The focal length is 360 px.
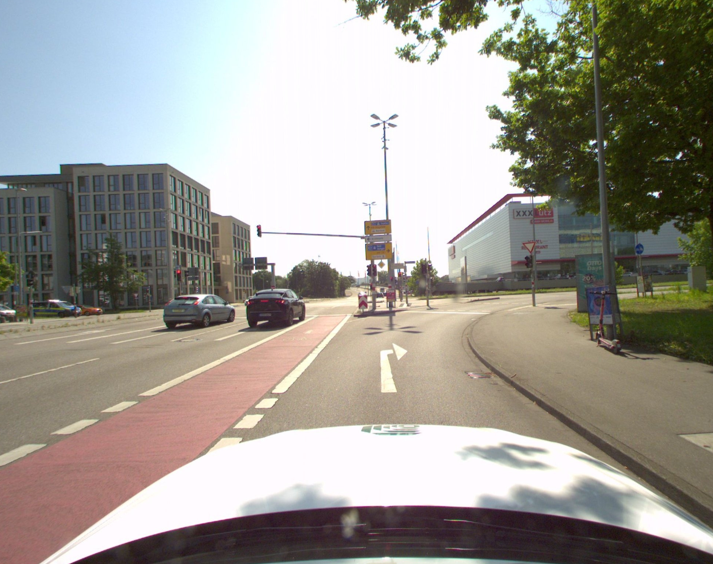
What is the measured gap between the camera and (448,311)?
21.0m

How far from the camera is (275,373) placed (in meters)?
6.99

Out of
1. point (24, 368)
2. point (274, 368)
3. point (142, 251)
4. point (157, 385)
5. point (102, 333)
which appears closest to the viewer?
point (157, 385)

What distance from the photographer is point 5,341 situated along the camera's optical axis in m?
13.7

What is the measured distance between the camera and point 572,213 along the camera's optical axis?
50.7ft

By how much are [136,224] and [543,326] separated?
75493 mm

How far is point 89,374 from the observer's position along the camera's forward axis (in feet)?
24.3

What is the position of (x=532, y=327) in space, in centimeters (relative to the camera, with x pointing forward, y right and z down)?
(1106, 573, 145)

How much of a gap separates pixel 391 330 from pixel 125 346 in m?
8.53

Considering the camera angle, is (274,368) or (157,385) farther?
(274,368)

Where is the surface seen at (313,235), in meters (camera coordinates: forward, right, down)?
(26.38, -2.95, -3.34)

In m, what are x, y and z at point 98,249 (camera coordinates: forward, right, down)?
(70.39, -47.12, -5.85)

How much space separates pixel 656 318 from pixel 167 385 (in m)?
12.7

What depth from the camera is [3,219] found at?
71128mm

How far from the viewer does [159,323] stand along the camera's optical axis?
19.9 m

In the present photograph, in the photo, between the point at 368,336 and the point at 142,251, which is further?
the point at 142,251

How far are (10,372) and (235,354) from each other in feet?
14.0

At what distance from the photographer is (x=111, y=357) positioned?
944 centimetres

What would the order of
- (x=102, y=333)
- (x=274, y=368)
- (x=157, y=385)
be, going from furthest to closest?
(x=102, y=333)
(x=274, y=368)
(x=157, y=385)

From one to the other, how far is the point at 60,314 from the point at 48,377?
42914mm

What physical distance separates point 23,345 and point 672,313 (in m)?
21.6

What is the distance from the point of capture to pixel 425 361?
7.65 metres

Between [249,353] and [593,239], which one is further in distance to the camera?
[593,239]
